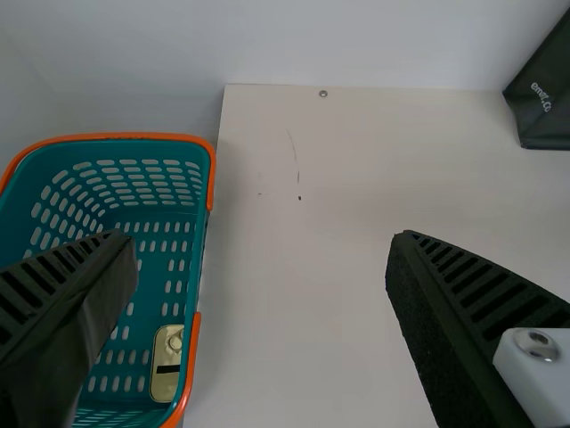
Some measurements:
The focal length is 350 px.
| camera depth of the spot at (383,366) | 40.4 centimetres |
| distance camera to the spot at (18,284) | 8.2 centimetres |
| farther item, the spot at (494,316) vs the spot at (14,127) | The spot at (14,127) |
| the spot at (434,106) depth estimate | 58.8 centimetres |
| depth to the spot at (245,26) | 50.5 centimetres |
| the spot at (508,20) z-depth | 49.3 centimetres |
